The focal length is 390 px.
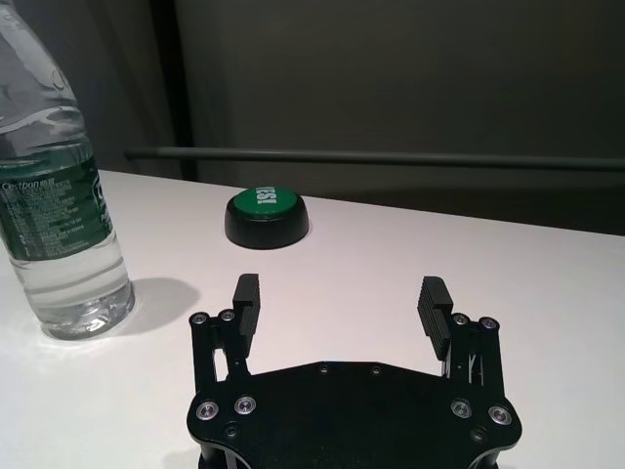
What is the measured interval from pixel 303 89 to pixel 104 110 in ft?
1.247

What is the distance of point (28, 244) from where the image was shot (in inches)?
8.55

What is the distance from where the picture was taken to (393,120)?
80.5 centimetres

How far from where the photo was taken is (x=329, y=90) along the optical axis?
79.4 cm

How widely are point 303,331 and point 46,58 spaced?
21.9cm

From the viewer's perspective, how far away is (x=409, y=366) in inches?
9.52

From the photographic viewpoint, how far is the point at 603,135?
0.748 meters

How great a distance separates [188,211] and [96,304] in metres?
0.188

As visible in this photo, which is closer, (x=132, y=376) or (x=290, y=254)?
(x=132, y=376)

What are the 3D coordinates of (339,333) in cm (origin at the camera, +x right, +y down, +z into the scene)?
(1.7, 6.6, 26.8)

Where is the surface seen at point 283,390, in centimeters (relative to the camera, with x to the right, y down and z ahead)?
(-0.8, 4.1, 10.5)

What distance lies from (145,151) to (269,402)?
75.3cm

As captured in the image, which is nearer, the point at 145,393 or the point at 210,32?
the point at 145,393

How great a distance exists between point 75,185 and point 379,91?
67.9 cm

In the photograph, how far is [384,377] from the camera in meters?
0.108

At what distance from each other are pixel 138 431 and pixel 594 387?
10.33 inches

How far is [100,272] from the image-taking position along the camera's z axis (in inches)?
9.74

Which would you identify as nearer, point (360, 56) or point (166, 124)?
point (360, 56)

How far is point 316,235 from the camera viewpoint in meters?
0.384

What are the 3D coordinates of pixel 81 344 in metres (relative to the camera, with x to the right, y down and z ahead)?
(-0.157, 0.071, 0.257)

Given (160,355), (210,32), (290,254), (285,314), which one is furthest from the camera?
(210,32)

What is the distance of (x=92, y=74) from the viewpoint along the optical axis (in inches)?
24.23

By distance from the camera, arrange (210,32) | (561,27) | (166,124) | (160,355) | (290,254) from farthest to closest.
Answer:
(166,124) > (210,32) > (561,27) > (290,254) > (160,355)
